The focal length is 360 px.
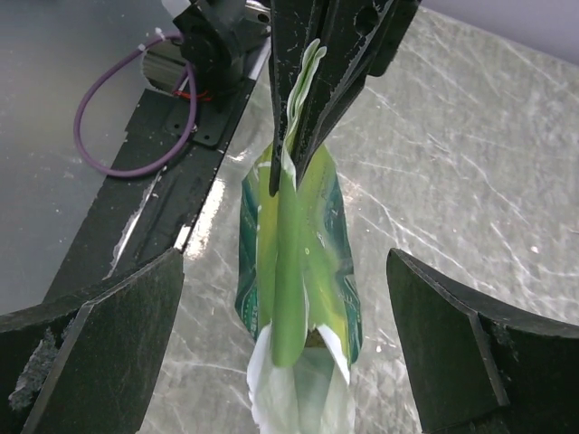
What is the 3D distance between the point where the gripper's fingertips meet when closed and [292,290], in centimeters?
1.6

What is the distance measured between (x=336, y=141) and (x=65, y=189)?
0.339 m

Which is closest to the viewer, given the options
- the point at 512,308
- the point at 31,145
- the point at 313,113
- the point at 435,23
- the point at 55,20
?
the point at 512,308

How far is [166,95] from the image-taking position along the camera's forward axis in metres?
0.460

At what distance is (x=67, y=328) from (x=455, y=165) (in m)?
0.508

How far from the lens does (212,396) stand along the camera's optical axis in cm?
38.2

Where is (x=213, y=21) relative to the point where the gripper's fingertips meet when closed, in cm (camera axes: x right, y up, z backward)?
(-7.4, 20.4, -18.9)

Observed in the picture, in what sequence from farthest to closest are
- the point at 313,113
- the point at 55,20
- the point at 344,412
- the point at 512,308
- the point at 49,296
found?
the point at 55,20 → the point at 49,296 → the point at 344,412 → the point at 313,113 → the point at 512,308

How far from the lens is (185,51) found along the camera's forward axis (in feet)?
1.266

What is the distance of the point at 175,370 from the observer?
1.262 ft

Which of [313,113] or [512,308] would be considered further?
[313,113]

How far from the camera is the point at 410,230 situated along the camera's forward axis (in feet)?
1.513

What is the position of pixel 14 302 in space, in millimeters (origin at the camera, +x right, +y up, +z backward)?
(-303, -94, -378)

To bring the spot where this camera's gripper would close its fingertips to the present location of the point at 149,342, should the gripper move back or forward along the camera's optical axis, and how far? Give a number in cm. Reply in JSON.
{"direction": "back", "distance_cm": 3.2}

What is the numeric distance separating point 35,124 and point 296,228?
0.438 m

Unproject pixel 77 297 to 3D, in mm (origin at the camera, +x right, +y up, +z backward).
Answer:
(-58, -22, -94)

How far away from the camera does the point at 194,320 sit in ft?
1.313

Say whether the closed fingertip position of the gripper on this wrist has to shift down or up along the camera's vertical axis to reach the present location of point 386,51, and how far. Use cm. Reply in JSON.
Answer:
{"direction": "up", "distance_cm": 9.7}

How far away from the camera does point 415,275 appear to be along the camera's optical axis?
0.373 feet

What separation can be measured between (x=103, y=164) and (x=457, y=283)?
1.432ft

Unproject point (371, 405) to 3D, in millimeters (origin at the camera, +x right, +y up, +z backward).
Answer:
(85, -216, -400)

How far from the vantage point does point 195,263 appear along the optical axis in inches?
16.40

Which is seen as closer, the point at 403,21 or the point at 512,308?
the point at 512,308

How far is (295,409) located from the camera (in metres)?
0.210

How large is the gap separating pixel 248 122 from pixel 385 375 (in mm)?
357

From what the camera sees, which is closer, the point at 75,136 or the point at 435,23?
the point at 75,136

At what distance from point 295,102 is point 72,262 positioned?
36.9cm
